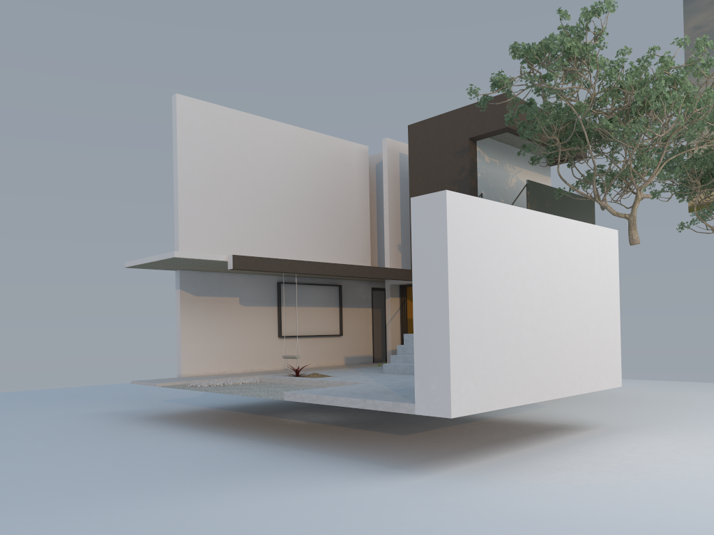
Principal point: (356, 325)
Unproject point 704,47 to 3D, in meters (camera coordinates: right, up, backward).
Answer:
(5.17, 4.15, -9.16)

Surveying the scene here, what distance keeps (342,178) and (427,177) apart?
2.44 metres

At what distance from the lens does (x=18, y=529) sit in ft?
16.4

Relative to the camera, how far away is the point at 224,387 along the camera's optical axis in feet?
34.4

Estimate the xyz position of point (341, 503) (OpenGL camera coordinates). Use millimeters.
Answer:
(-142, -1613, -5582)

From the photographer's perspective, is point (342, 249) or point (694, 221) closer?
point (342, 249)

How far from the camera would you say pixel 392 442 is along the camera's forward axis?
8591mm

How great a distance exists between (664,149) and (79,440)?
422 inches

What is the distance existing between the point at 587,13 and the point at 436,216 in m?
5.02

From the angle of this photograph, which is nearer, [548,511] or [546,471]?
[548,511]

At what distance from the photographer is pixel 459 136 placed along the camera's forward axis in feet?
45.1

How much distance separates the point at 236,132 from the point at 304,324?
15.2ft

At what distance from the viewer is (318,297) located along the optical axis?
15.1m

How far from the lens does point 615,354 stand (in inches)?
359

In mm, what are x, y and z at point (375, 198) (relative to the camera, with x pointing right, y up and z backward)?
(516, 3565, -17205)

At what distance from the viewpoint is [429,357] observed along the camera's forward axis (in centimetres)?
653

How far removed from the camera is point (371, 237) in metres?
17.3

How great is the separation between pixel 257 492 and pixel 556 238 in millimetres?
4883

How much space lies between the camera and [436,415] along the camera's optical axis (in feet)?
21.2

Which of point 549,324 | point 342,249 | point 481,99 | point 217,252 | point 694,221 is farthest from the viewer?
point 694,221

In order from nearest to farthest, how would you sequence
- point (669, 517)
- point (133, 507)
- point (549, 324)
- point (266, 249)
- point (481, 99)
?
1. point (669, 517)
2. point (133, 507)
3. point (549, 324)
4. point (481, 99)
5. point (266, 249)

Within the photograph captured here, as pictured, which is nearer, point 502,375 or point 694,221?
point 502,375

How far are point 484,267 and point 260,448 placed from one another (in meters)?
3.85
